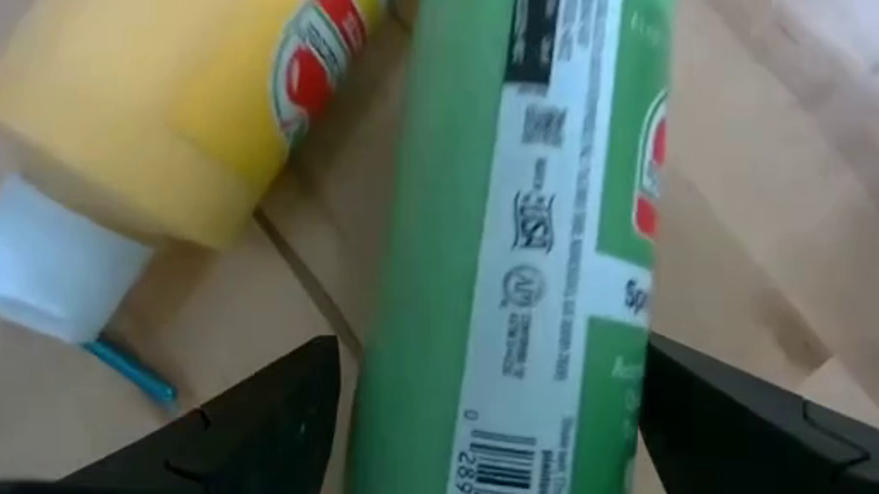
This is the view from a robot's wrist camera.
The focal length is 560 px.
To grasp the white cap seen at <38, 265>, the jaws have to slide left.
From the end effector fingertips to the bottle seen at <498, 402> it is 0.030 metres.
